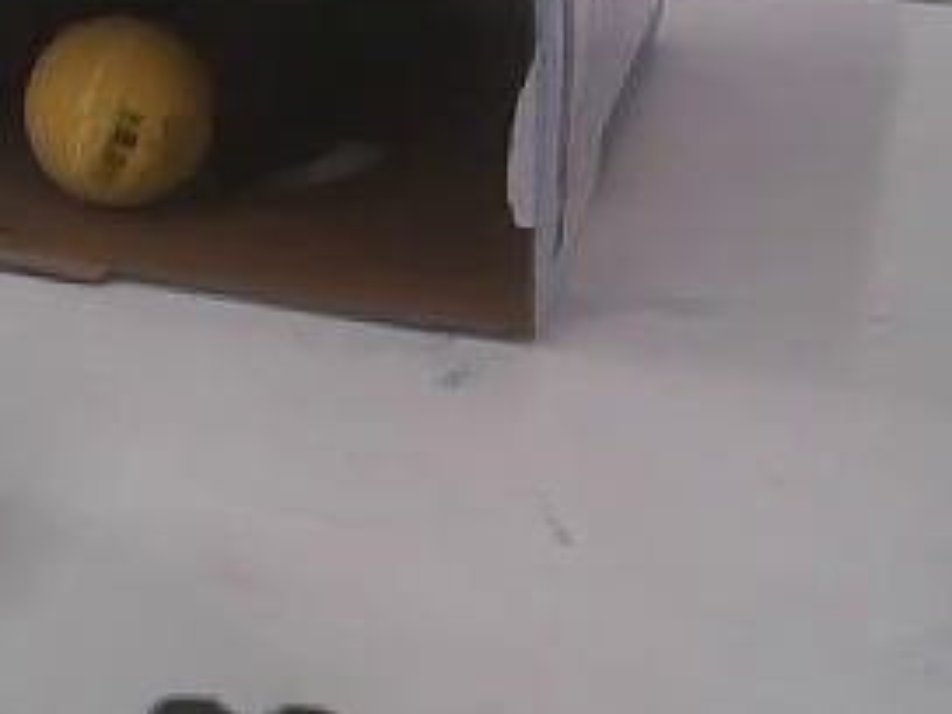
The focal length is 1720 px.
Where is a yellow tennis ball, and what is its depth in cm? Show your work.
Position in the image: (117, 92)
Opposite edges: (119, 15), (119, 204)
Apparent size = 204 - 15 = 189 px
Actual size ≈ 5.9 cm
Depth = focal length * actual size / apparent size = 1720 * 5.9 / 189 = 53.7 cm
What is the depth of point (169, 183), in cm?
55.1
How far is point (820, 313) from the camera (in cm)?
48.6
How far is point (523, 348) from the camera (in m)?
0.479
